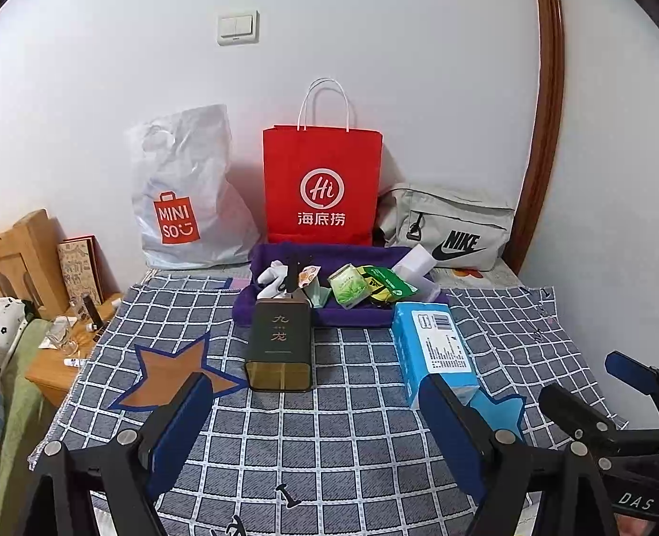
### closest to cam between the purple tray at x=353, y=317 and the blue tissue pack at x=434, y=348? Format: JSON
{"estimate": "blue tissue pack"}

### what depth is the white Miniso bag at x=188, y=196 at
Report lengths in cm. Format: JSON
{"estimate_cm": 46}

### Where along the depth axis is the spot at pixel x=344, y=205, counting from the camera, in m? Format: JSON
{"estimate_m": 0.59}

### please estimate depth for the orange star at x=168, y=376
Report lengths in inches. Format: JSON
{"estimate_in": 13}

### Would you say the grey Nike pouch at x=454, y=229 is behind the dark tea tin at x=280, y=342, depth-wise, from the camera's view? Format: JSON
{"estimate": true}

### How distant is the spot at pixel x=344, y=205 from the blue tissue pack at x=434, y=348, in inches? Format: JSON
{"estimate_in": 13}

